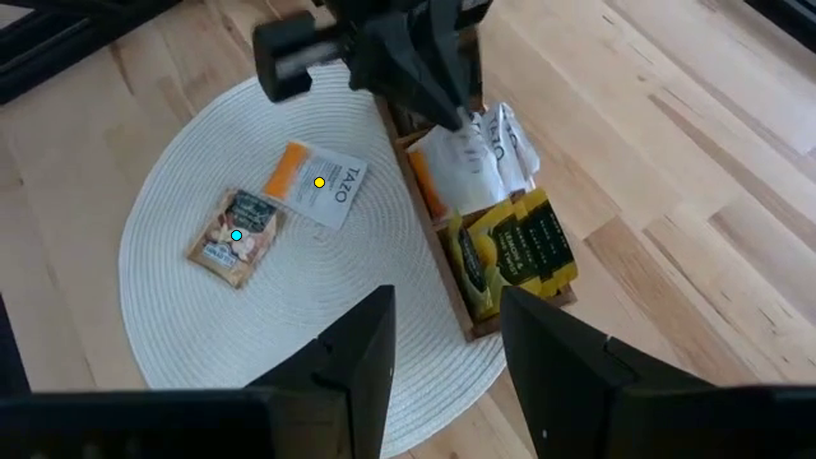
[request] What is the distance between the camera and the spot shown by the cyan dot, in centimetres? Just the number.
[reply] 36.2
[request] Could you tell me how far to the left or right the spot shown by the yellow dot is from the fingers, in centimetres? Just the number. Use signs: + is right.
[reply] -9.6
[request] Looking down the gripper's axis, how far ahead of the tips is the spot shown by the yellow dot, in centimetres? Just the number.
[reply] 26.6
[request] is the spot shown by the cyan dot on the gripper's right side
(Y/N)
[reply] N
